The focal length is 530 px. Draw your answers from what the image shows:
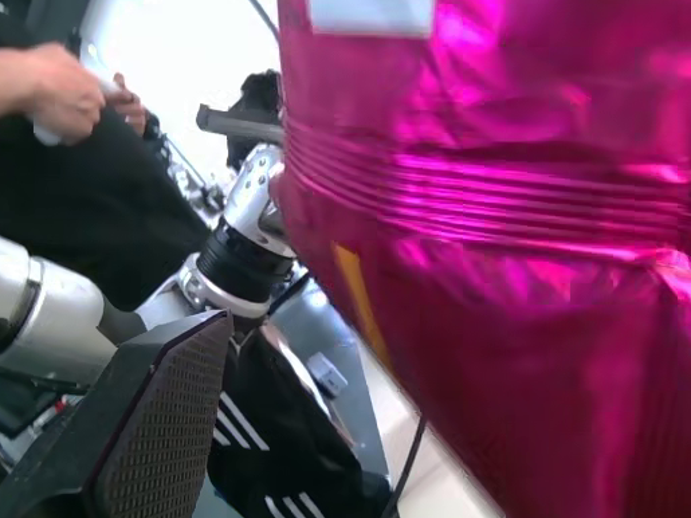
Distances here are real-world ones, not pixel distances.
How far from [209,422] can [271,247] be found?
257 mm

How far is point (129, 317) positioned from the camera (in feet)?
1.18

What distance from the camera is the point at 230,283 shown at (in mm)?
354

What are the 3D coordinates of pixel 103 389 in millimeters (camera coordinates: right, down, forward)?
(-32, 17, 70)

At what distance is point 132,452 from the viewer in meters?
0.06

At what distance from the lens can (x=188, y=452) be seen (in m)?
0.08

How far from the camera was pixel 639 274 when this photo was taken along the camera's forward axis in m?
0.06

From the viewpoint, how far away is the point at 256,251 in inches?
13.63

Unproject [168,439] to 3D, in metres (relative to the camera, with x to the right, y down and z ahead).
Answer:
(-0.024, 0.025, 0.073)

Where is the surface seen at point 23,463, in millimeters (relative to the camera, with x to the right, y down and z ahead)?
(-37, 23, 61)

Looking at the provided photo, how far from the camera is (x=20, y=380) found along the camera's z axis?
31.0cm

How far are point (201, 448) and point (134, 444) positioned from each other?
0.03 meters

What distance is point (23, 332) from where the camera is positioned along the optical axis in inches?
11.60

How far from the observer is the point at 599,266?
6.1cm
